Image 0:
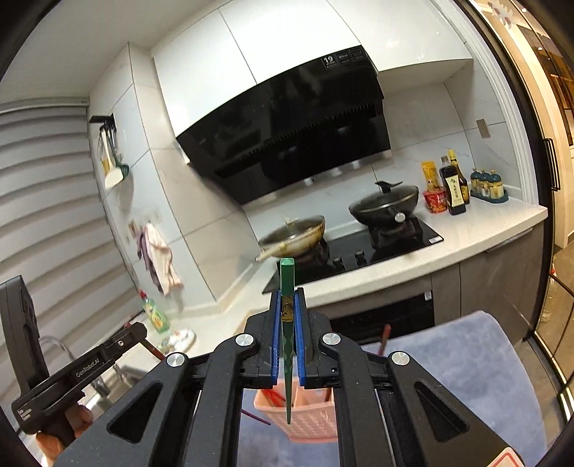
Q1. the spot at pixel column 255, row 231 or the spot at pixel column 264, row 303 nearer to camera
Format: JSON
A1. {"value": "spot at pixel column 264, row 303"}

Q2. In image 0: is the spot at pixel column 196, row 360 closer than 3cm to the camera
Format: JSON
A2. {"value": false}

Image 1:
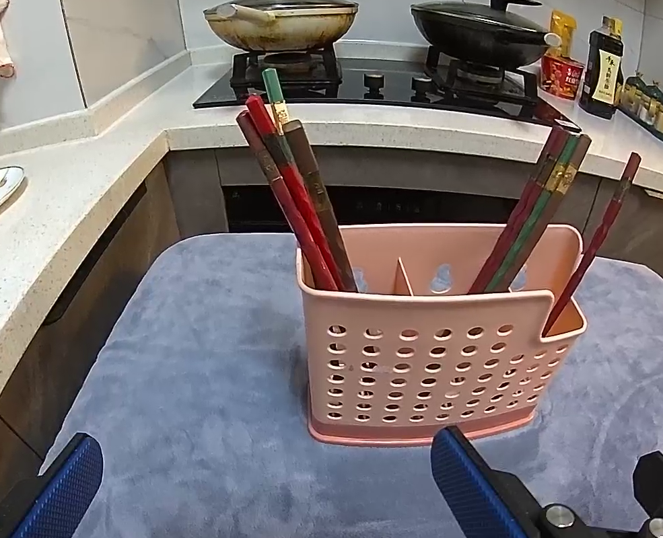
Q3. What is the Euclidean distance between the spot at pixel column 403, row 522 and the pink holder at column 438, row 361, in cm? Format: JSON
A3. {"value_cm": 11.6}

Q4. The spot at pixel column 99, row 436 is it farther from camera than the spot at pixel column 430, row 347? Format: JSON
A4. {"value": true}

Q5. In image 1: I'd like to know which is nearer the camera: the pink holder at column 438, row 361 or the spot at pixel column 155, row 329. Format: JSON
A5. {"value": "pink holder at column 438, row 361"}

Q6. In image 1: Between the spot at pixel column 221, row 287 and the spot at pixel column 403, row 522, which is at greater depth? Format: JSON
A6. {"value": "spot at pixel column 221, row 287"}

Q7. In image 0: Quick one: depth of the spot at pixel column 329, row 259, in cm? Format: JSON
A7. {"value_cm": 97.0}

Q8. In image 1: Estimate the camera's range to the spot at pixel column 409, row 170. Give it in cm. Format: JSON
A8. {"value_cm": 67.9}

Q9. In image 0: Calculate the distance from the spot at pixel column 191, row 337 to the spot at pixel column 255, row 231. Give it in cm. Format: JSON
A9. {"value_cm": 79.6}

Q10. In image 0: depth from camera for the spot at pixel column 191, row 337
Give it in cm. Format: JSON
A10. {"value_cm": 72.6}

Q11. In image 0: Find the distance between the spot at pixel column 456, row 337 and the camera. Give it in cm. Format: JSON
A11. {"value_cm": 36.0}

